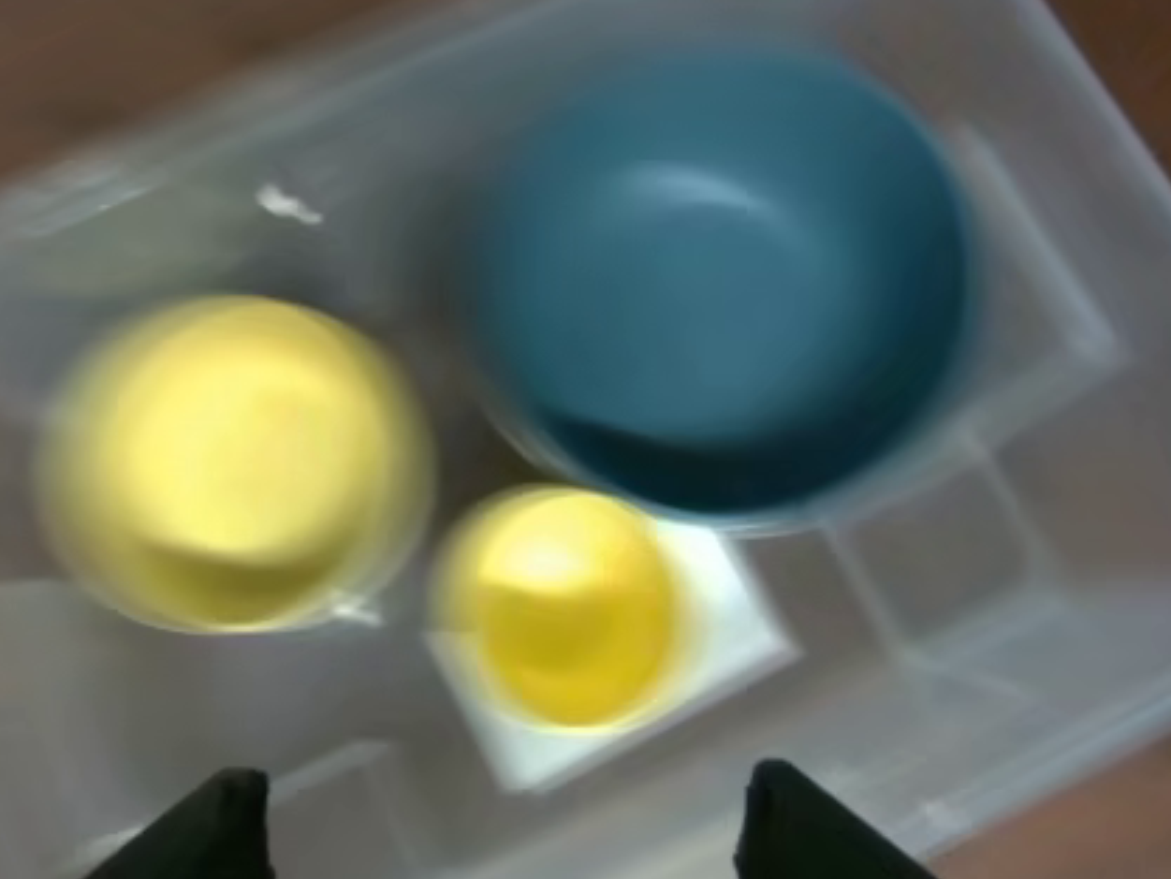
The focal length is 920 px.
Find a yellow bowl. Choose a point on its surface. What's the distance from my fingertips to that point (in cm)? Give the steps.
Where the fingertips would meet: pixel (474, 810), depth ≈ 9.5 cm
Yellow bowl: pixel (563, 593), depth ≈ 28.9 cm
Ahead = object depth − fingertip depth = 28.9 − 9.5 = 19.4 cm
Right of the fingertips ≈ 2.6 cm
Down from the fingertips ≈ 0.0 cm
Total distance = √(ahead² + right² + down²) = √(19.4² + 2.6² + 0.0²) = 19.6 cm
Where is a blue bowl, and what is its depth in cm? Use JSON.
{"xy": [723, 273], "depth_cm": 35.2}
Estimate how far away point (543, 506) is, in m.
0.28
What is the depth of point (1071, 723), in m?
0.24
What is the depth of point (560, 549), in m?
0.29
